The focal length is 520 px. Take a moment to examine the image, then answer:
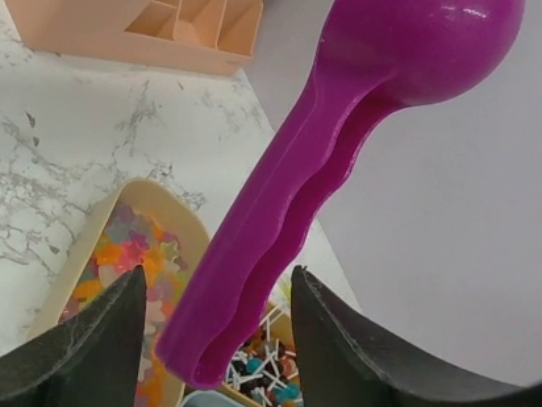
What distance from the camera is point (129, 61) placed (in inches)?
21.07

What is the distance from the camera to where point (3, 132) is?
36.9 centimetres

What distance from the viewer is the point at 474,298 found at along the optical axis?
625 millimetres

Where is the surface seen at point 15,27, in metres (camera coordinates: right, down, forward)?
(-0.222, -0.153, 0.428)

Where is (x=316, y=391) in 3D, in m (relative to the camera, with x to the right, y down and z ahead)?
(0.010, 0.040, 0.110)

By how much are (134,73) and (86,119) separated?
0.112m

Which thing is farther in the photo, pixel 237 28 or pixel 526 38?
pixel 237 28

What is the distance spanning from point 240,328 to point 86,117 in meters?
0.338

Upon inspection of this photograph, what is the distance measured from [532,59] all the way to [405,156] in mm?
165

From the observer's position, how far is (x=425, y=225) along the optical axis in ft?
2.115

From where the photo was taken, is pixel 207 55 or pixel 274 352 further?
pixel 207 55

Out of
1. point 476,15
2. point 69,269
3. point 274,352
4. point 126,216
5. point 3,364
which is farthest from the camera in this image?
point 274,352

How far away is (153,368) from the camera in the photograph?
0.351 meters

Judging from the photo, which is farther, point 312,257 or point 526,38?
point 312,257

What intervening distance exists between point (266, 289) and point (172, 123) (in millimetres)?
407

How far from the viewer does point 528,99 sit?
578 mm

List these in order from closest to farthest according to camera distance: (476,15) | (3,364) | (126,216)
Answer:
1. (3,364)
2. (476,15)
3. (126,216)

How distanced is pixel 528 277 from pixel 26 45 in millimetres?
566

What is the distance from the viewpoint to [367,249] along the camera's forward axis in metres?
0.684

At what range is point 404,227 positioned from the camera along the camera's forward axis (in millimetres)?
658

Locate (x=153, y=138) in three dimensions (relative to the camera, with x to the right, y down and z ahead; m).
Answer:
(-0.118, -0.065, 0.509)

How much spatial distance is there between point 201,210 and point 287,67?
0.292m

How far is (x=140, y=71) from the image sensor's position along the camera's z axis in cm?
54.6
